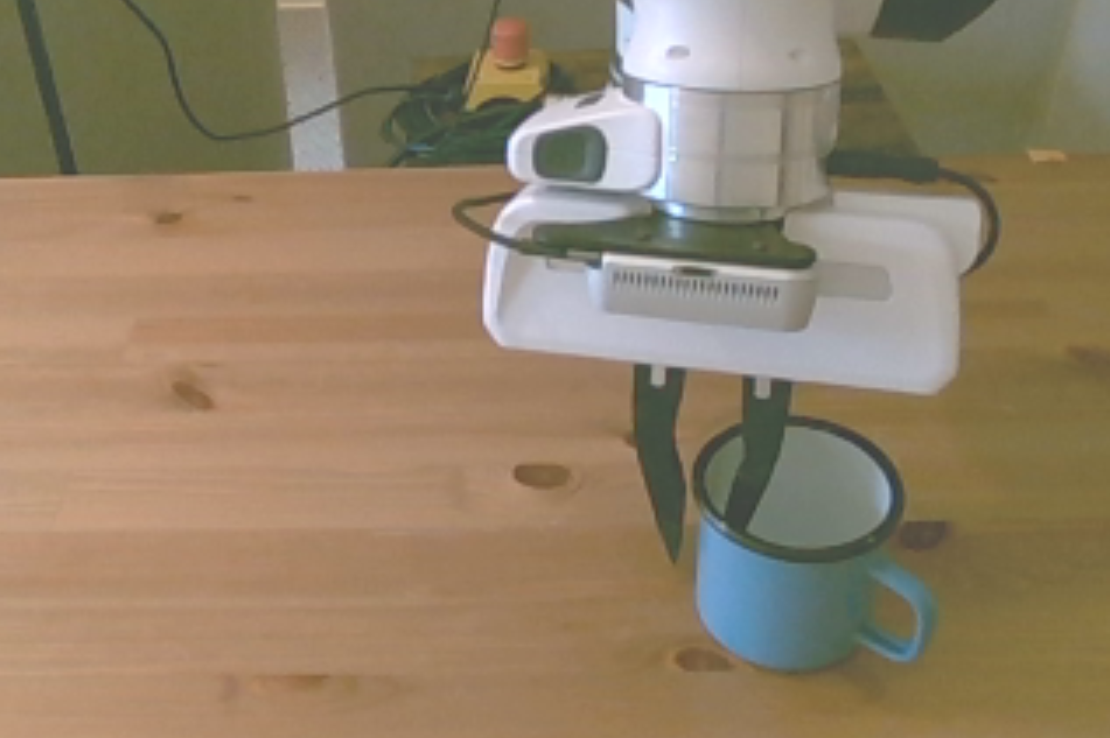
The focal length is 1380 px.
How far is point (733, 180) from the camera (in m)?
0.524
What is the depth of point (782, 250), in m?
0.552
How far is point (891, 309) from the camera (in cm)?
54.7
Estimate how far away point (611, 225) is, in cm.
56.7
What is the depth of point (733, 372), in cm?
58.1
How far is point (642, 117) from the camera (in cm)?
53.3
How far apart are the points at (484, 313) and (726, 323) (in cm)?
10.4
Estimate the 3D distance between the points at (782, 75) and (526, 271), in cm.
13.9
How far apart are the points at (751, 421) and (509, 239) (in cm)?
12.9
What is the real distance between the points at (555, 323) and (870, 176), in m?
0.143
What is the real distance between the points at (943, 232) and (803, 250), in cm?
5.3
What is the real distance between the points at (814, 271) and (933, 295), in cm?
4.6
